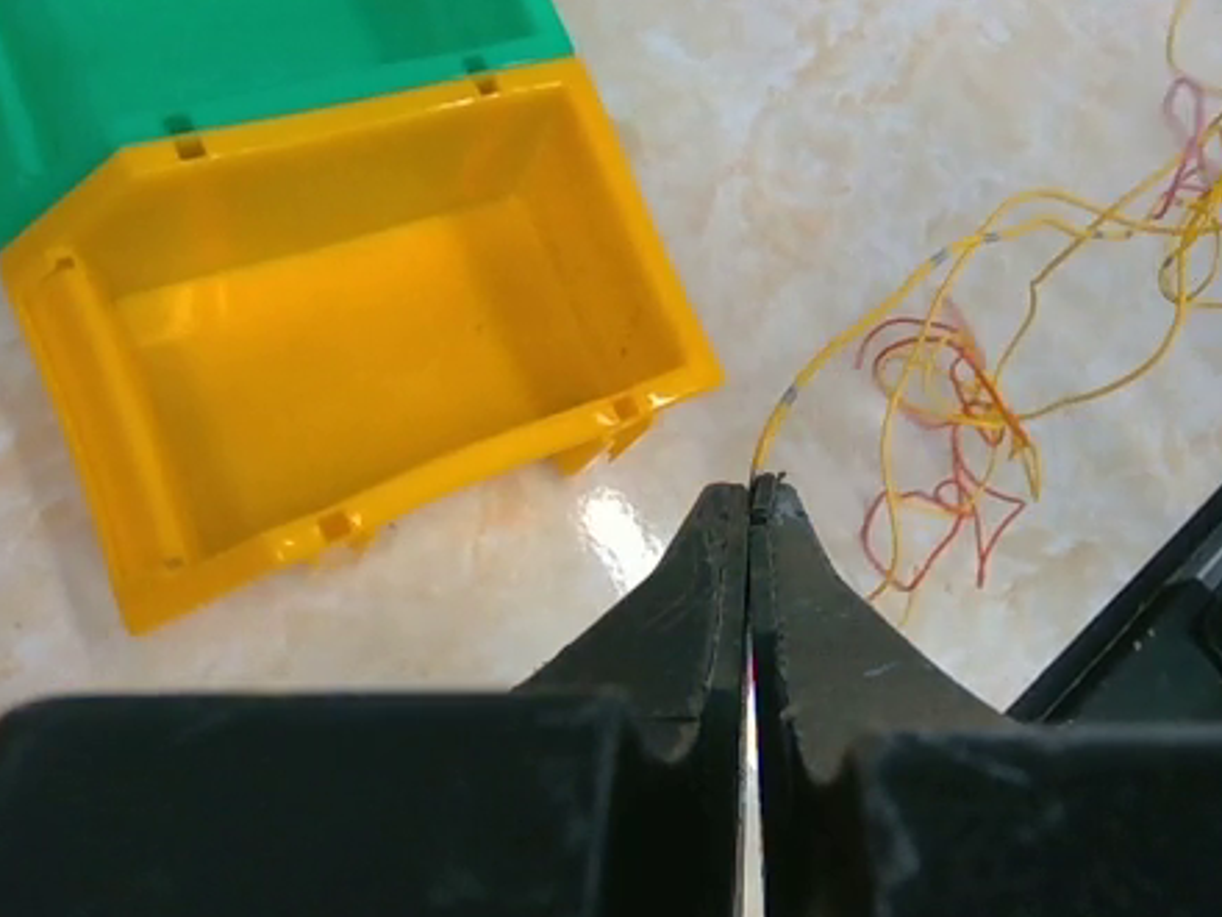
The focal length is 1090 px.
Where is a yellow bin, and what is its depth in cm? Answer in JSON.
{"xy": [320, 320], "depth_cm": 37.4}
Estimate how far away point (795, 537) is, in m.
0.12
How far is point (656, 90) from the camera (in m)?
0.46
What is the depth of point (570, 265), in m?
0.39
